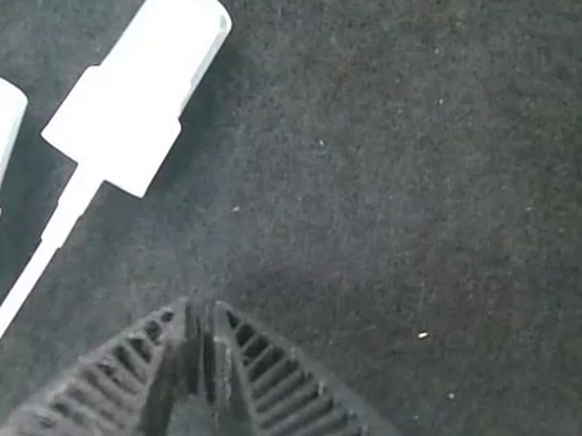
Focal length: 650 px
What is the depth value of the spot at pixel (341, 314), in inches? Approx. 5.5 inches
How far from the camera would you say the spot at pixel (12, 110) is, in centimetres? Approx. 12.9 centimetres
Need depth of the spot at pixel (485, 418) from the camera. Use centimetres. Approx. 14.0 centimetres
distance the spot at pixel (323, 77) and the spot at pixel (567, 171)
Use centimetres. Approx. 5.7 centimetres
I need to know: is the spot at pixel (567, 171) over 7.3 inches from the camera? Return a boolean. False
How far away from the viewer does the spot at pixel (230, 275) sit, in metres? Approx. 0.138 metres
